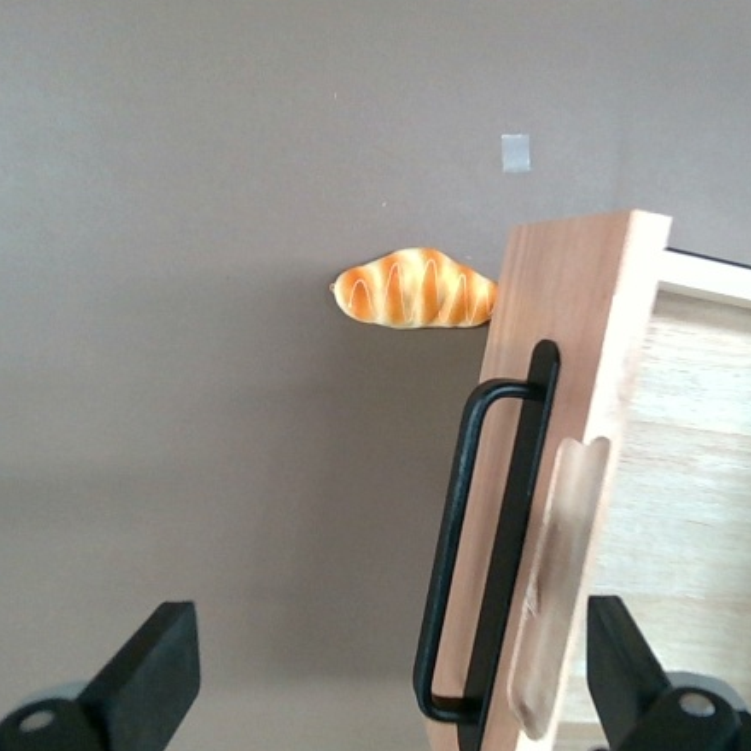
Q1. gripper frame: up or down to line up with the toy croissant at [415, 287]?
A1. Up

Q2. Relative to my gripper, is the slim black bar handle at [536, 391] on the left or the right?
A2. Right

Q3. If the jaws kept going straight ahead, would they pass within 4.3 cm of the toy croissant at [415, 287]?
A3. No

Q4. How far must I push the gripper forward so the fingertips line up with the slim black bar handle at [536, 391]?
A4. About 13.4 cm

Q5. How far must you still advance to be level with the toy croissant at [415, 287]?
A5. About 36.0 cm

